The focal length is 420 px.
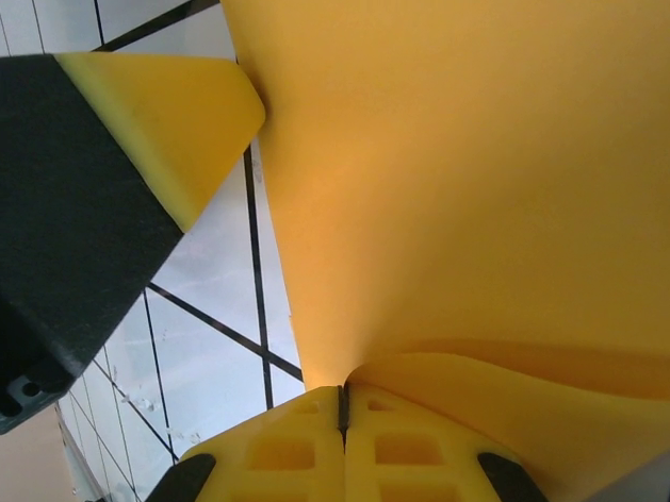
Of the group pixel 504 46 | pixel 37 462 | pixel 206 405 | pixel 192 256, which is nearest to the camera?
pixel 504 46

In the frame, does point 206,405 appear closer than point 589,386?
No

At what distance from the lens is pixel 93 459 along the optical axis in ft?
1.46

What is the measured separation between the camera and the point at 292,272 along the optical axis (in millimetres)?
110

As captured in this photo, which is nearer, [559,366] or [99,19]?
[559,366]

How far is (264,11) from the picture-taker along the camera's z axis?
3.73 inches

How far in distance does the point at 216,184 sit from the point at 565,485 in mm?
81

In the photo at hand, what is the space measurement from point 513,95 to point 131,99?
6.3 cm

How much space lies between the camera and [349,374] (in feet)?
0.32

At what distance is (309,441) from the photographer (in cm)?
6.9

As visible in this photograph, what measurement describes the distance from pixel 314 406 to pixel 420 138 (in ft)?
0.17

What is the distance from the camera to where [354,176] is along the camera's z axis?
3.43 inches

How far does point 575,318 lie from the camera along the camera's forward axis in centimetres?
6.2

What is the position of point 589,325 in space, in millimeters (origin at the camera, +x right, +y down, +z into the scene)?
(37, 11, 60)

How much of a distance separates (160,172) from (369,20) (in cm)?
4.7

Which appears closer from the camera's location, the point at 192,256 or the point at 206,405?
the point at 192,256

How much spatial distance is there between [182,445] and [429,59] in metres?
0.21

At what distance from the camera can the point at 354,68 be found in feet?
0.27

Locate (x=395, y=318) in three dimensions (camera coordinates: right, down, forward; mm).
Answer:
(13, 14, 88)

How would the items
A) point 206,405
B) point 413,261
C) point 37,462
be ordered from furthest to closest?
1. point 37,462
2. point 206,405
3. point 413,261

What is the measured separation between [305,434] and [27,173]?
0.205 ft

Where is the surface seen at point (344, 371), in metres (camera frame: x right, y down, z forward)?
(0.002, 0.030, 0.104)

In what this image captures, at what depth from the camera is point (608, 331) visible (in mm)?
59
